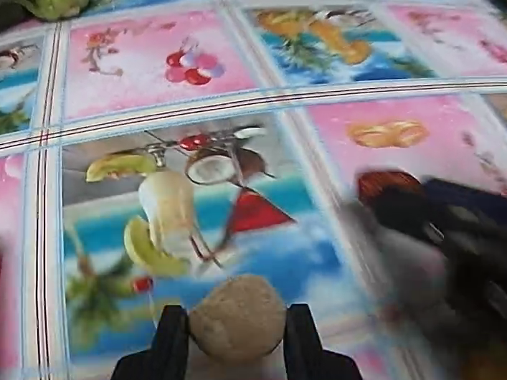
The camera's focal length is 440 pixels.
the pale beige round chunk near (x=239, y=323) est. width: 2.5 centimeters.
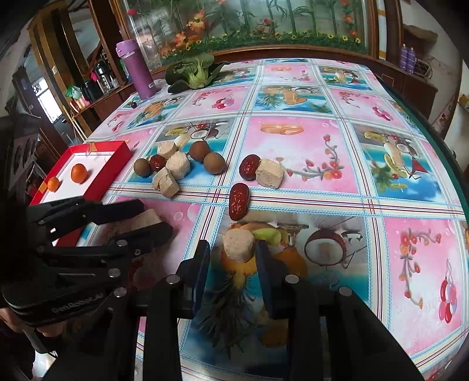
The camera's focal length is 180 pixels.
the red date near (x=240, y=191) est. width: 1.6 centimeters.
